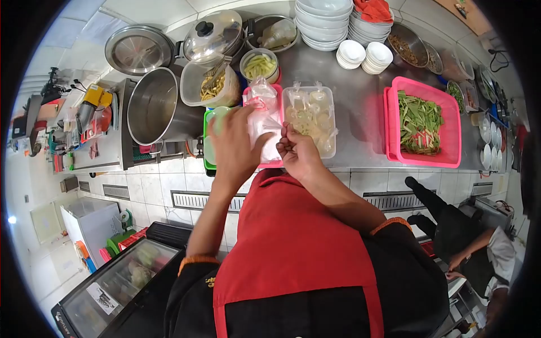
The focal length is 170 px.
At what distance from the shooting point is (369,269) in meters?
0.171

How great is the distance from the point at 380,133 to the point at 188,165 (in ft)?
5.691

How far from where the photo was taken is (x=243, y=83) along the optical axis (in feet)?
1.851

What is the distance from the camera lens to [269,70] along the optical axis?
0.509 m

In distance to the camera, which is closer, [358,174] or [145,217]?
[358,174]

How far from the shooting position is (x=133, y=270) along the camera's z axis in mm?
1122

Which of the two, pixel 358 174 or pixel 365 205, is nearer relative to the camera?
pixel 365 205

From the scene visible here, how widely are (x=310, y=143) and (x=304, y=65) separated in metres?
0.421

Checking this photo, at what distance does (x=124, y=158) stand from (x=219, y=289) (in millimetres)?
1076

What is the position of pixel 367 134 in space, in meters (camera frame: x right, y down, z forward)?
(0.360, -0.156, 0.563)

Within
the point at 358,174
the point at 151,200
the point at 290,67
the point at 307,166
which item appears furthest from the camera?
the point at 151,200

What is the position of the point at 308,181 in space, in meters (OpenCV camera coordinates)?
(0.070, 0.011, 0.323)

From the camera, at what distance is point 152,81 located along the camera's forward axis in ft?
2.427

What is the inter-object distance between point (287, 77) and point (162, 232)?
2.062 m

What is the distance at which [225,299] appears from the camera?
0.172 m

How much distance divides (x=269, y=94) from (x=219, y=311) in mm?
521

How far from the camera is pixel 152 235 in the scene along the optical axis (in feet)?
5.309

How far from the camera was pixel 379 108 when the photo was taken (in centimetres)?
53.6

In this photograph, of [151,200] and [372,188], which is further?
[151,200]

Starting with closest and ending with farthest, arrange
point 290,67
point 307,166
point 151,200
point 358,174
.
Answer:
1. point 307,166
2. point 290,67
3. point 358,174
4. point 151,200

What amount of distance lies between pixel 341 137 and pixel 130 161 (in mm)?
1190

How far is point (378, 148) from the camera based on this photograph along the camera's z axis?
0.567 metres

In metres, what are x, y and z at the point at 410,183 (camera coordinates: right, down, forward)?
(1.425, 0.076, 1.345)
